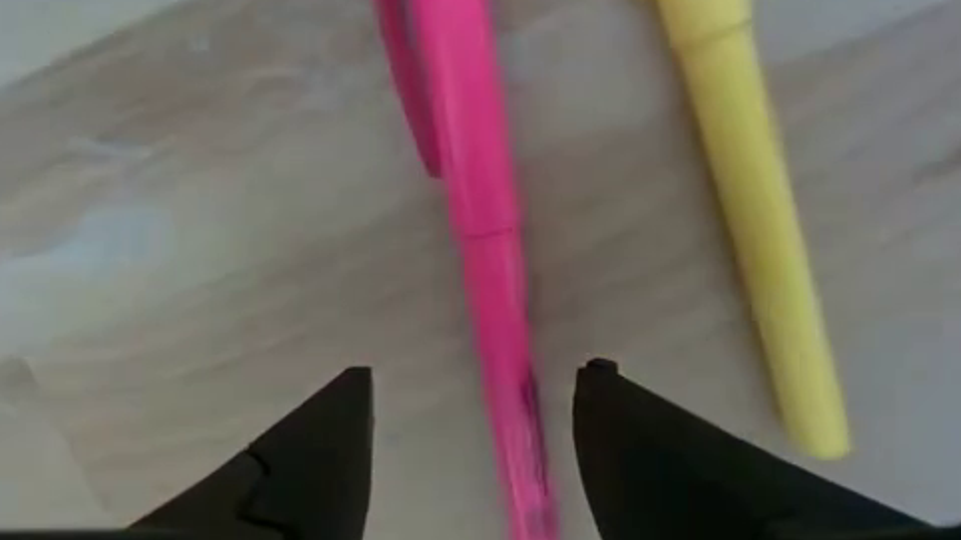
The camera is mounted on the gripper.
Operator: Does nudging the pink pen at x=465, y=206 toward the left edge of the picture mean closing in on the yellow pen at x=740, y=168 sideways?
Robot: no
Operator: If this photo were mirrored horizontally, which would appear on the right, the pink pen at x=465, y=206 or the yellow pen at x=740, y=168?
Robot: the pink pen
